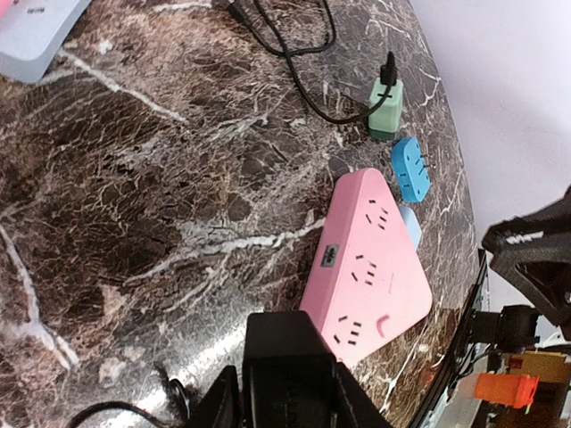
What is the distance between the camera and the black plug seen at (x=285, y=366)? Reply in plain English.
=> Roughly 7.7 cm from the viewpoint.
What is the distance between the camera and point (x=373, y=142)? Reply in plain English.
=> Roughly 27.8 cm from the viewpoint.
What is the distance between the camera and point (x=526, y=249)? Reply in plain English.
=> Roughly 11.9 cm from the viewpoint.
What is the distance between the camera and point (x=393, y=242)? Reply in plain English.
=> Roughly 21.6 cm from the viewpoint.
